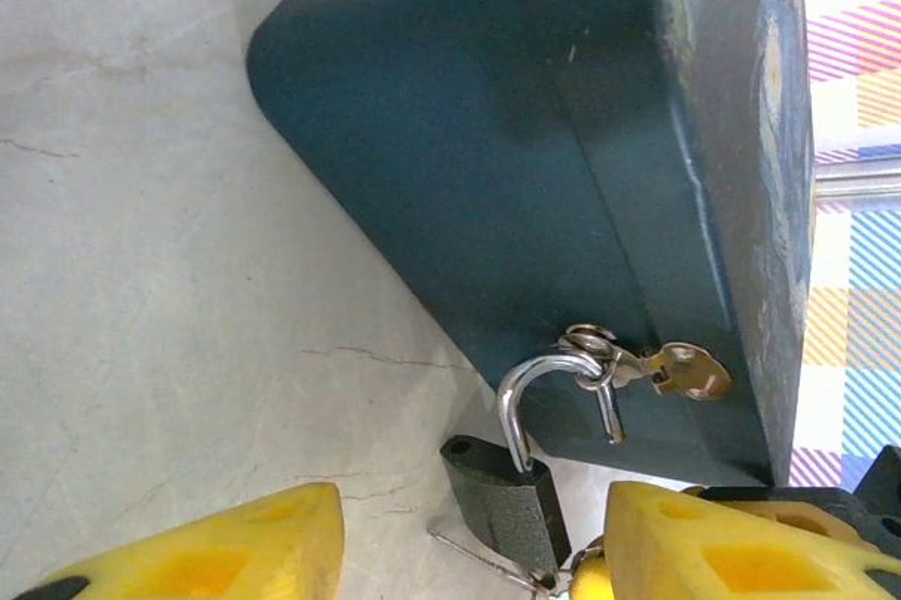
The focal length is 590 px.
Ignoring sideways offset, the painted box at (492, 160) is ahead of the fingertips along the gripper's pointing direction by 25 millimeters.
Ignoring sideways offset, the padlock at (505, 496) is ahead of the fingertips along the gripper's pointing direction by 37 millimeters.
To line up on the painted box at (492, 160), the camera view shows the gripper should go up.
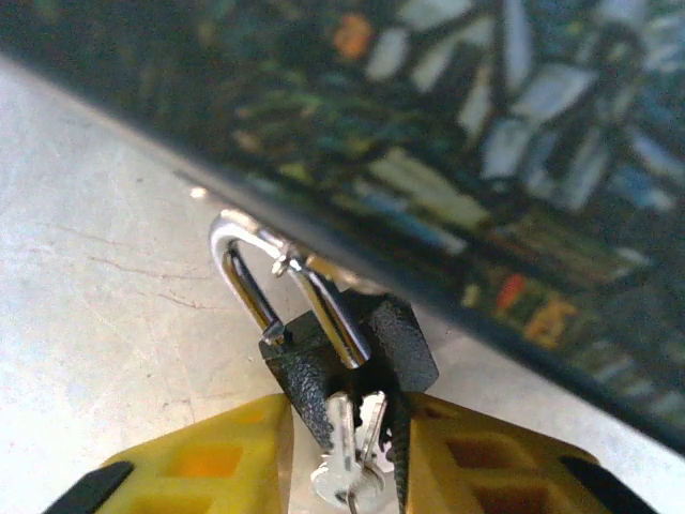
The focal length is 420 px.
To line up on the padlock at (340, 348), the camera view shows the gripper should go up.
